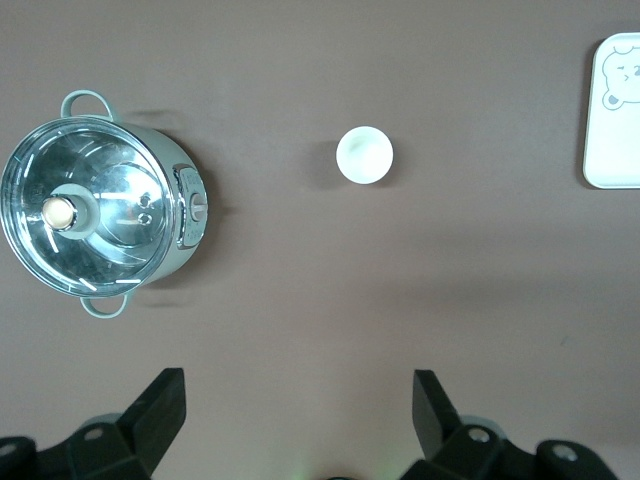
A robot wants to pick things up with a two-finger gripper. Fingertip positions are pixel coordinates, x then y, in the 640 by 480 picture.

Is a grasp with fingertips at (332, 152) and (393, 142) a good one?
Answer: Yes

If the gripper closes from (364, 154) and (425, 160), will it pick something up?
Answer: No

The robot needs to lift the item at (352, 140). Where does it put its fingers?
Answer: [[337, 140], [389, 173]]

